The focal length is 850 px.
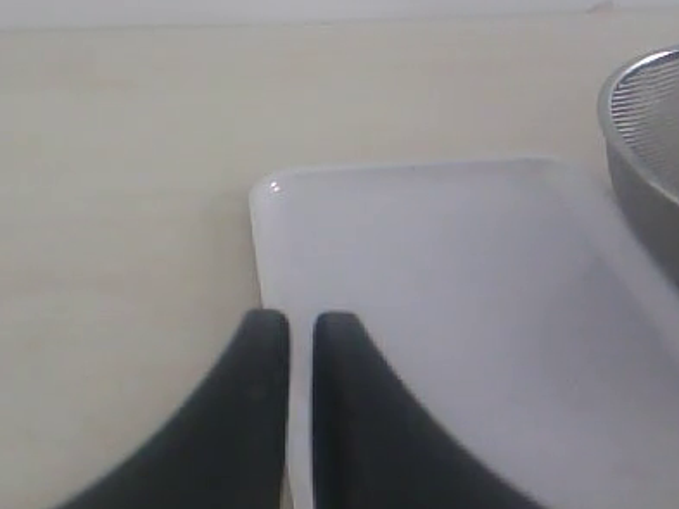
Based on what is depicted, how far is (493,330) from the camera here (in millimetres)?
388

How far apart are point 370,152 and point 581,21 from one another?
27.7 centimetres

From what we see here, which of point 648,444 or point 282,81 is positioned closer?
point 648,444

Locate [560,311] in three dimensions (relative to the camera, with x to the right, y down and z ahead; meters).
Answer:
(0.102, 0.026, 0.400)

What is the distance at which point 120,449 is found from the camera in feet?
1.09

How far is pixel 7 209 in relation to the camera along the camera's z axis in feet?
1.48

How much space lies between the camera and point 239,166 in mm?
490

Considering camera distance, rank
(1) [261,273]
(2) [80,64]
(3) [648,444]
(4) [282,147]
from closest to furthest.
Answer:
(3) [648,444], (1) [261,273], (4) [282,147], (2) [80,64]

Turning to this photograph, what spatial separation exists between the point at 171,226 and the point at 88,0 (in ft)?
0.89

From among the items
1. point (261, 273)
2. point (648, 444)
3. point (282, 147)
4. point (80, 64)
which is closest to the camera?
point (648, 444)

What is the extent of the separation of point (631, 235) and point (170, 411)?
25.1cm

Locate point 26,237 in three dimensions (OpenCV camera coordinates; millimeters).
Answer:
(-159, -9, 432)

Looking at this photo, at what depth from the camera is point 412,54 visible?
61.9cm

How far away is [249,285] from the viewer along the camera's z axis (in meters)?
0.41

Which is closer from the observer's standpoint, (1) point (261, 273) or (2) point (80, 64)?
(1) point (261, 273)

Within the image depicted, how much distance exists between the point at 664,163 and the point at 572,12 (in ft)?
0.89

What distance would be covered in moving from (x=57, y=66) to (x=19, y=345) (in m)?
0.28

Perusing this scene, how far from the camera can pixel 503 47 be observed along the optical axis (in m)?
0.64

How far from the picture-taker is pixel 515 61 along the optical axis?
0.62 m

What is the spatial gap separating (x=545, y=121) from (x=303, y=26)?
217 mm

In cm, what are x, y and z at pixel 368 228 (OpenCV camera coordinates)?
(1.5, -1.4, 44.5)

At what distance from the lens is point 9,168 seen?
48.1cm

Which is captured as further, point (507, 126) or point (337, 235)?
point (507, 126)
